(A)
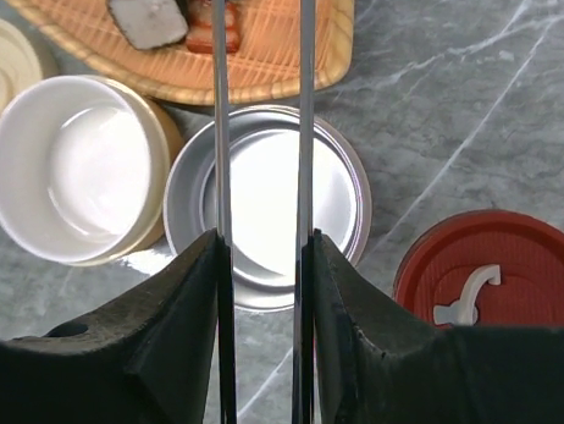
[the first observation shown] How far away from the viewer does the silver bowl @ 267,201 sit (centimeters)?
approximately 30.4 cm
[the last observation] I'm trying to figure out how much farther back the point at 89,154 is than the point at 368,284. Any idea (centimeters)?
approximately 21.7 cm
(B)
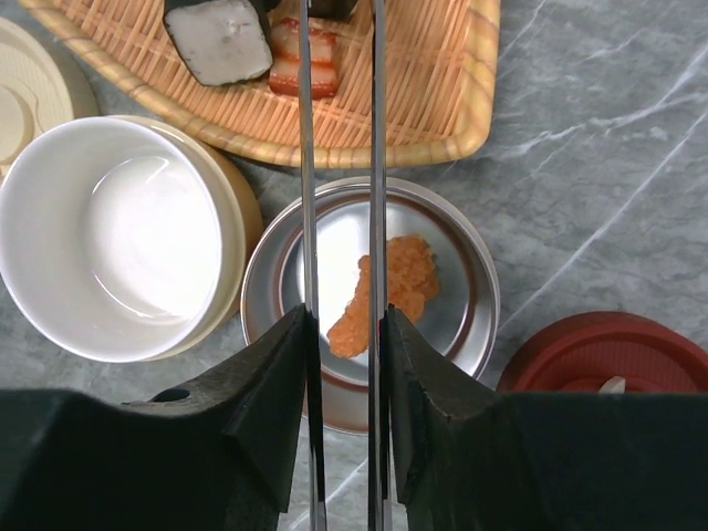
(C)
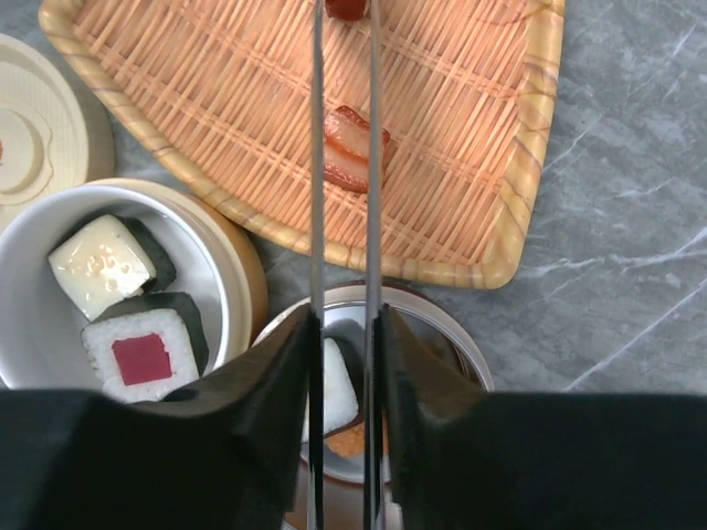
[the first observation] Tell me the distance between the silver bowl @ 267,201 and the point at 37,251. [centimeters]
approximately 13.9 cm
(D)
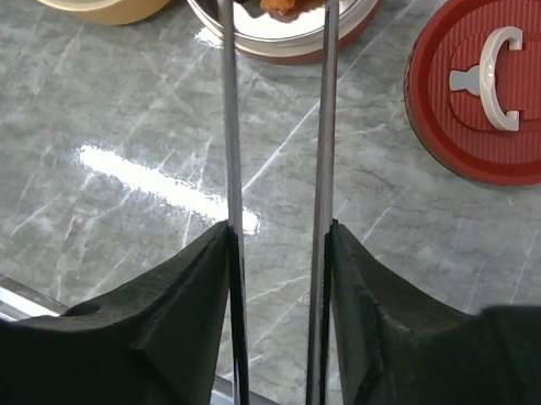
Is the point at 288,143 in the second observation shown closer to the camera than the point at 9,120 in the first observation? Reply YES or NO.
YES
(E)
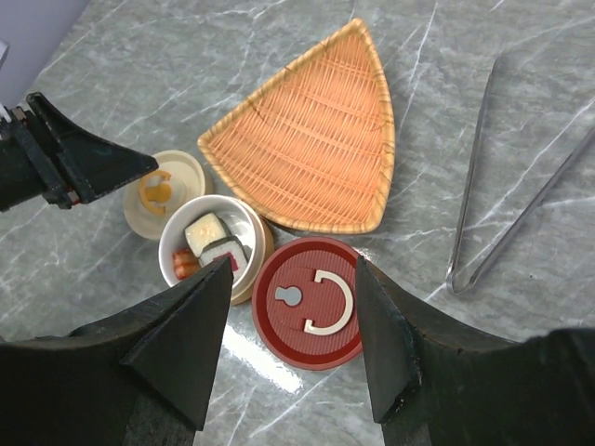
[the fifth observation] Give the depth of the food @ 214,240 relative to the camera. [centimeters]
approximately 38.7 cm
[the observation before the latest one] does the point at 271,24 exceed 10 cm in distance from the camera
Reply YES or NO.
YES
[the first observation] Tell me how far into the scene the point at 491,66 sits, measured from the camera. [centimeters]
approximately 28.3 cm
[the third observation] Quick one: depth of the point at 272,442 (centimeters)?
approximately 8.0 cm
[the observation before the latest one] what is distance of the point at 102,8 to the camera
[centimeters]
approximately 24.1 cm
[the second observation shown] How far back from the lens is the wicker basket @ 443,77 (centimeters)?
approximately 19.8 cm
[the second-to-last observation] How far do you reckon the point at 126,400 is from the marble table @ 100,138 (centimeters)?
approximately 25.7 cm
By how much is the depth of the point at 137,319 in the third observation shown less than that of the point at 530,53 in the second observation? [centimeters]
4.1 cm
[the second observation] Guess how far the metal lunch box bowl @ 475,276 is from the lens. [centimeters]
approximately 21.0 cm
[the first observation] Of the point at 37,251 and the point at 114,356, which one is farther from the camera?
the point at 37,251
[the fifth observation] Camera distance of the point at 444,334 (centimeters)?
approximately 7.3 cm
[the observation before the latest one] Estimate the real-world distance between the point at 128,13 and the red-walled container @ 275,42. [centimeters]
approximately 10.2 cm
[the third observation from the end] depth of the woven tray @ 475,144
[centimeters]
approximately 20.1 cm
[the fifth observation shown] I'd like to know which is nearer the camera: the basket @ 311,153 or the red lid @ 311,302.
the red lid
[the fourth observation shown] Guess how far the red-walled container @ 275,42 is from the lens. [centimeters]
approximately 21.5 cm
